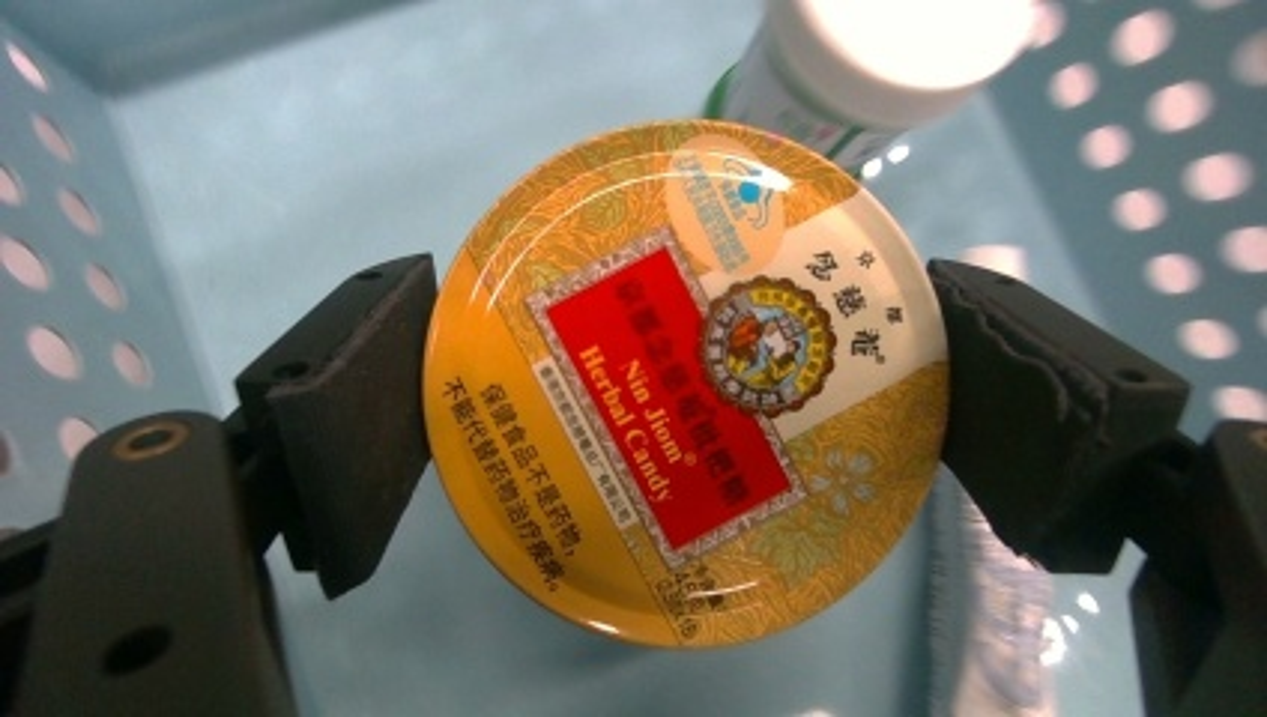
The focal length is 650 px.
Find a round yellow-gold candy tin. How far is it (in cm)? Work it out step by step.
Pixel: (688, 377)
Opposite edges: (501, 569), (871, 200)
Span in the image = sqrt((871 - 501)**2 + (569 - 200)**2) = 523 px
Actual span ~ 6.4 cm
Distance = focal length * actual span / span in the image = 650 * 6.4 / 523 = 8.0 cm
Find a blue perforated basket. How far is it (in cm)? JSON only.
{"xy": [94, 300], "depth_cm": 11.0}
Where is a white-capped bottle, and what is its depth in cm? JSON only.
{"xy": [880, 49], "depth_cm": 9.5}
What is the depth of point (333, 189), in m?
0.14
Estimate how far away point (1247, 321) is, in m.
0.12
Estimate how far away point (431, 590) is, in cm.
13.1
